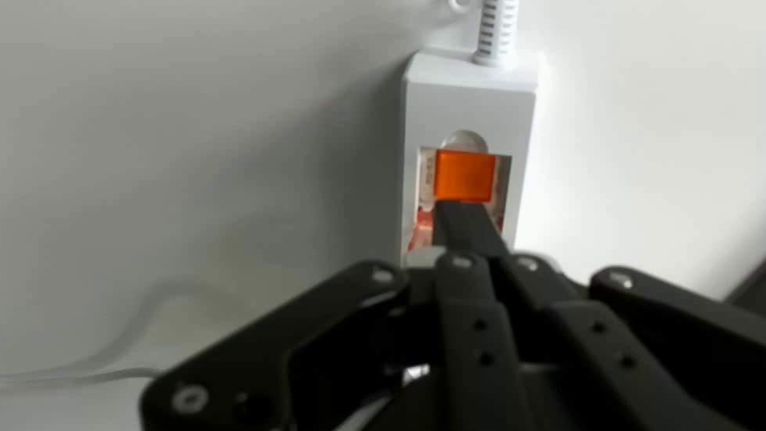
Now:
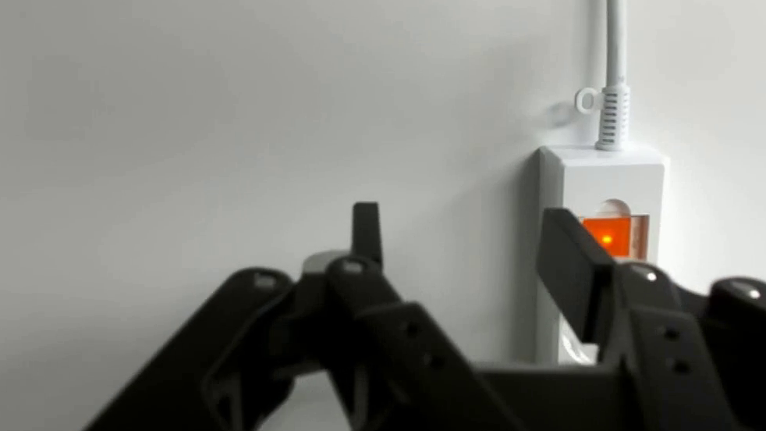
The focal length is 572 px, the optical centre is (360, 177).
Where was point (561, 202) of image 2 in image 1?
[404, 130]
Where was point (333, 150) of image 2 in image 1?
[178, 36]
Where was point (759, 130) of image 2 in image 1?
[706, 51]
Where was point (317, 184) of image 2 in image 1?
[167, 75]
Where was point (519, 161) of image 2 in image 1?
[388, 67]
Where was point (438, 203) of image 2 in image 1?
[299, 109]
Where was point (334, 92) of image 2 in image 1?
out of view
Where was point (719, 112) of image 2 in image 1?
[652, 21]
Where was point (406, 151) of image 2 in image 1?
[258, 43]
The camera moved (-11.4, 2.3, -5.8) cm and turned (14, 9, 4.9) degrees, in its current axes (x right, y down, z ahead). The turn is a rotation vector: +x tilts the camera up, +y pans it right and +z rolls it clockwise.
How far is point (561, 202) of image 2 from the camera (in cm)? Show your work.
Match in image 1: (404, 130)
Lens distortion: small
Without the rotation = (404, 130) rotated by (-14, -9, -4.9) degrees = (315, 271)
Shift in x = 315 - 561 = -246 px
Pixels from centre = 315 - 360 = -45 px
Depth = (focal length * move right - pixels from centre * move ahead) / shift = (572 * (-11.4) - (-45) * (-5.8)) / (-246) = (-6520.8 - 261) / (-246) = -6781.8 / (-246) = 27.6 cm
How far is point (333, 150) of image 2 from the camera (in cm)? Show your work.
Match in image 1: (178, 36)
Lens distortion: small
Without the rotation = (178, 36) rotated by (-14, -9, -4.9) degrees = (73, 195)
Shift in x = 73 - 333 = -260 px
Pixels from centre = 73 - 360 = -287 px
Depth = (focal length * move right - pixels from centre * move ahead) / shift = (572 * (-11.4) - (-287) * (-5.8)) / (-260) = (-6520.8 - 1664.6) / (-260) = -8185.4 / (-260) = 31.5 cm
